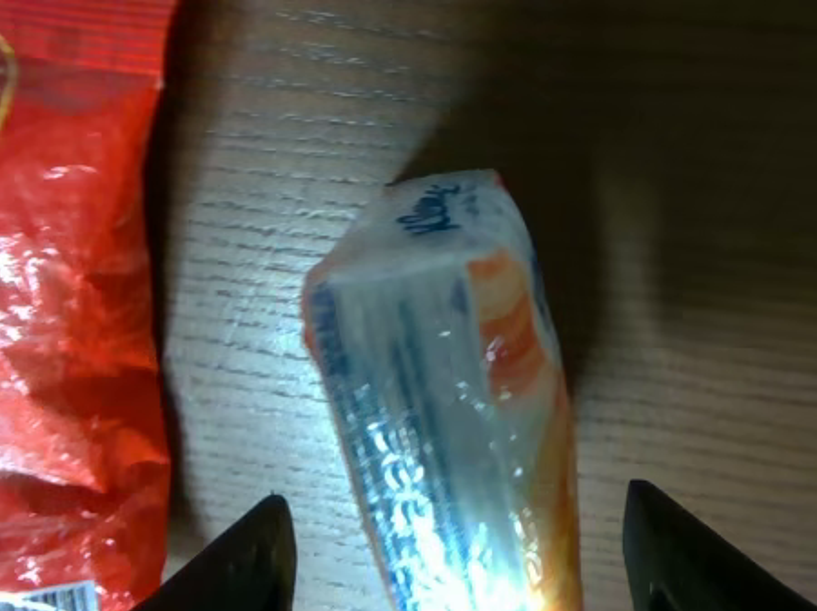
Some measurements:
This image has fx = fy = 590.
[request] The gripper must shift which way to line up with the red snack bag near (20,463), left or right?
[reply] left
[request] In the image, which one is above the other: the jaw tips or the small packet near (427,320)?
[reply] the small packet near (427,320)
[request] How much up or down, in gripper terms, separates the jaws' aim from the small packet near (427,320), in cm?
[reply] 4.2 up
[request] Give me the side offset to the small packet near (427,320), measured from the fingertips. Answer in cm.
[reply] 0.2 to the left
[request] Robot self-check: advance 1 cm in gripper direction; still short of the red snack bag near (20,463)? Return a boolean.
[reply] true
